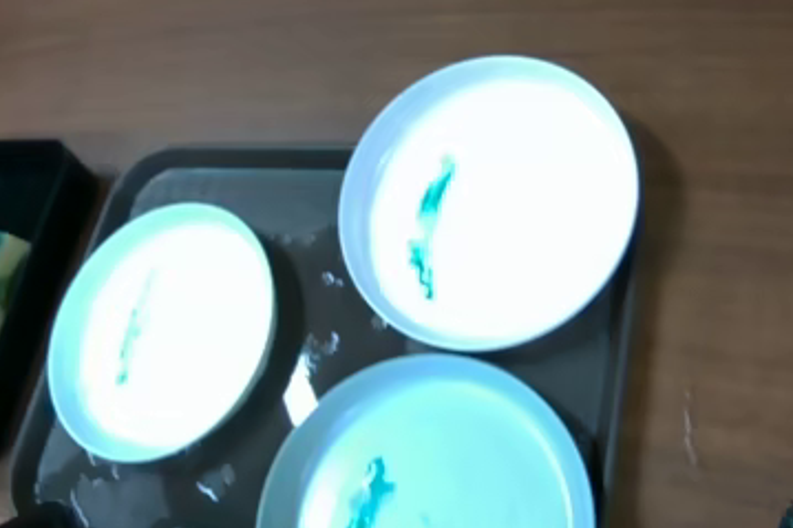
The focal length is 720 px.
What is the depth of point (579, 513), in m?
0.360
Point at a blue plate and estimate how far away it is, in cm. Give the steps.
Position in the image: (456, 478)
Endpoints: (259, 514), (595, 514)
Span in the image = 595 - 259 = 336 px
Actual span ≈ 18.8 cm
Depth = focal length * actual span / span in the image = 720 * 18.8 / 336 = 40.3 cm
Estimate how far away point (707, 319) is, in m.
0.392
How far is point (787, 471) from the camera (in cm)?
35.2
